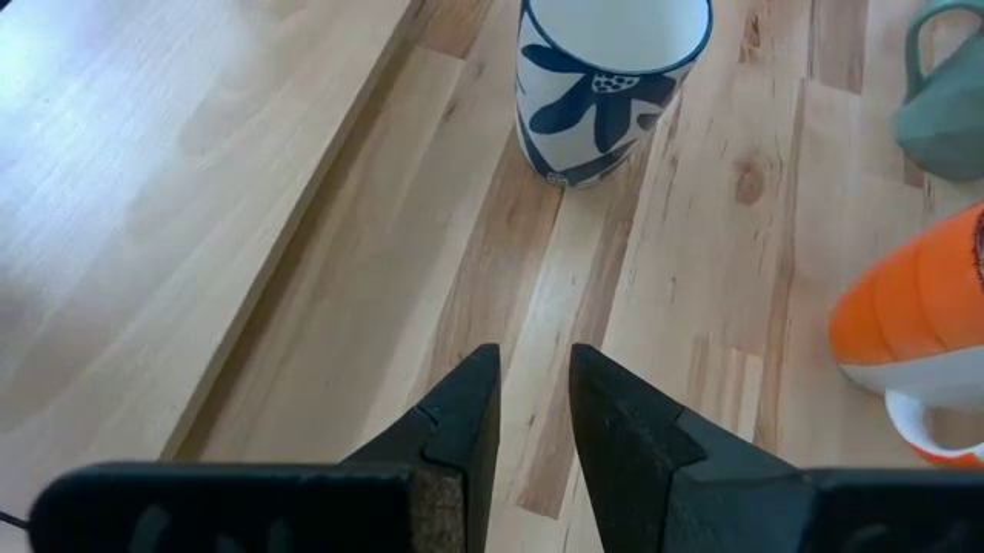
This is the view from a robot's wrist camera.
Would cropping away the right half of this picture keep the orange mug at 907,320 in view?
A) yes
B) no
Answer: B)
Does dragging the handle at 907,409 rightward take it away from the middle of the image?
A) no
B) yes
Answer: B)
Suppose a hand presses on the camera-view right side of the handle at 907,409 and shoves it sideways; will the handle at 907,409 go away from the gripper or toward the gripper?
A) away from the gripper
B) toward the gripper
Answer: B)
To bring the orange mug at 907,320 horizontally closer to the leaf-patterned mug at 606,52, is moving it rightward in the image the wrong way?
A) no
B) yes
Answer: B)
